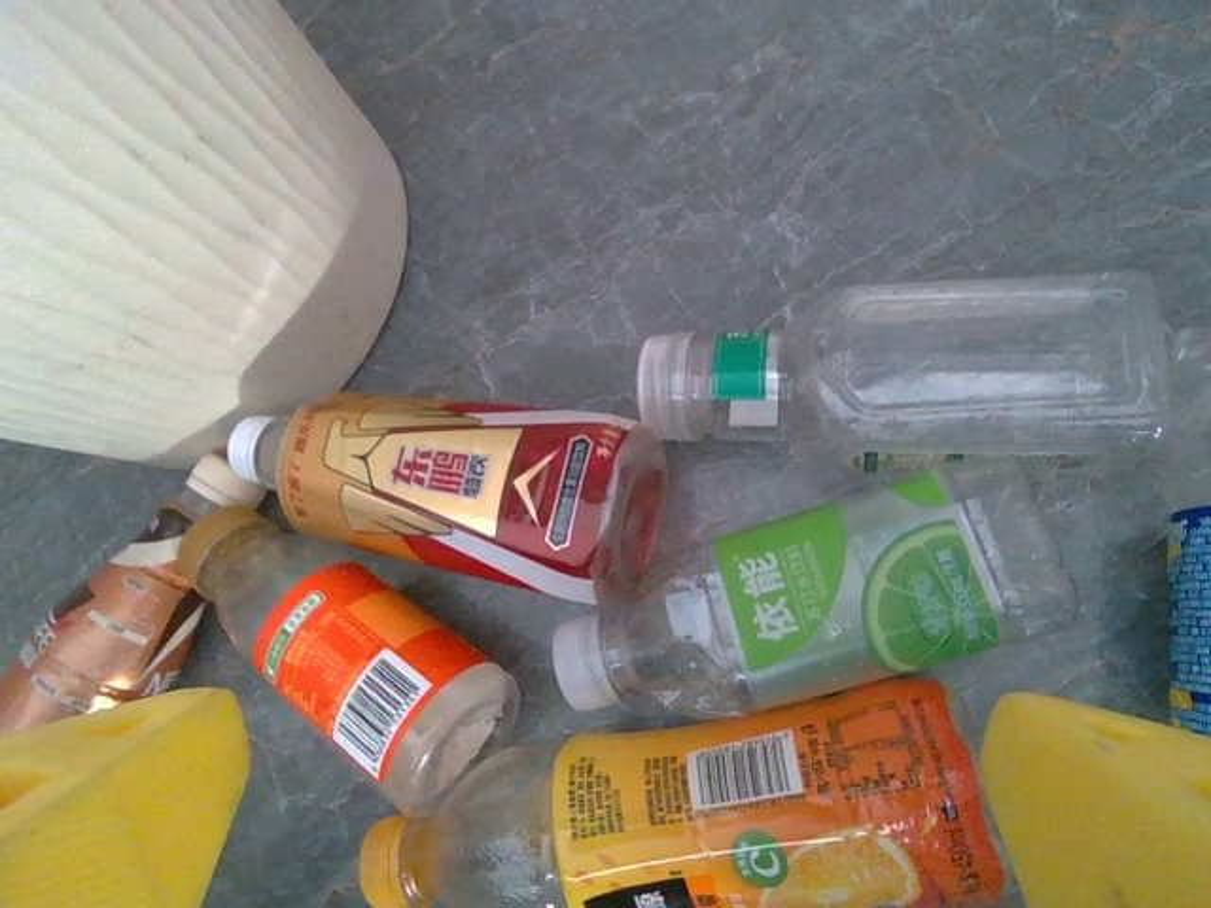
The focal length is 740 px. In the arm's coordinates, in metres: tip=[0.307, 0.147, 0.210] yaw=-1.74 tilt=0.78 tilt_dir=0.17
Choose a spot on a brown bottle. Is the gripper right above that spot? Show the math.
Brown bottle: pixel (95, 634)
Spot straight below the gripper: (764, 685)
Error right in the image ~ -0.272 m
Error up in the image ~ 0.017 m
Image right, in the arm's axes = (cos(yaw), sin(yaw)) = (cos(-1.74), sin(-1.74)) = (-0.168, -0.986)
Image up, in the arm's axes = (-sin(yaw), cos(yaw)) = (0.986, -0.168)
Move = error right * image right + error up * image up = -0.272 * (-0.168, -0.986) + 0.017 * (0.986, -0.168) = (0.062, 0.265) m
New position = tip + move = (0.307, 0.147) + (0.062, 0.265) = (0.369, 0.412) m
Length of the move = sqrt(0.062**2 + 0.265**2) = 0.272 m
Lined up (within 0.02 m)? 0.272 >= 0.02, so no
